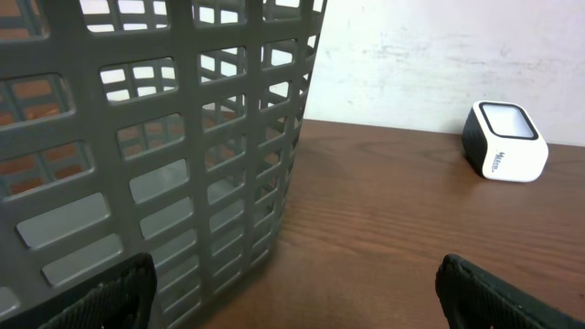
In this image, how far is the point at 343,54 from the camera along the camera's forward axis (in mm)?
547

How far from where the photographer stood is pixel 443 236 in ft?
1.15

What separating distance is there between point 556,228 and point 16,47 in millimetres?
513

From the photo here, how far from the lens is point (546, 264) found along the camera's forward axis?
0.32m

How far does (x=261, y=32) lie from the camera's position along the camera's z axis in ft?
0.47

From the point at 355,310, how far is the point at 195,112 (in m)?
0.23

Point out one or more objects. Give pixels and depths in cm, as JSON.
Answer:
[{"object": "scanner", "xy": [505, 141], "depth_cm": 43.3}]

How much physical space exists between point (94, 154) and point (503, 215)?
0.45 meters

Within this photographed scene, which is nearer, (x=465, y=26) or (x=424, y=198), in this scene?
(x=424, y=198)

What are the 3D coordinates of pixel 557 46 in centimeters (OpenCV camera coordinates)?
(44.7, -20.3, 50.1)

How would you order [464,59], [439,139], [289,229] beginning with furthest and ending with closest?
1. [439,139]
2. [464,59]
3. [289,229]

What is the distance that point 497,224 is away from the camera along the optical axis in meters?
0.37

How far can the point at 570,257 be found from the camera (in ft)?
1.09

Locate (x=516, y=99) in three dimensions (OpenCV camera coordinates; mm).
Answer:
(418, -124, 552)

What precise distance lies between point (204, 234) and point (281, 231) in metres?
0.17

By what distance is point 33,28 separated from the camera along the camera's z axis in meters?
0.25

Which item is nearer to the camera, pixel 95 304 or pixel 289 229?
pixel 95 304

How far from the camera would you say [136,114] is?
0.376 ft
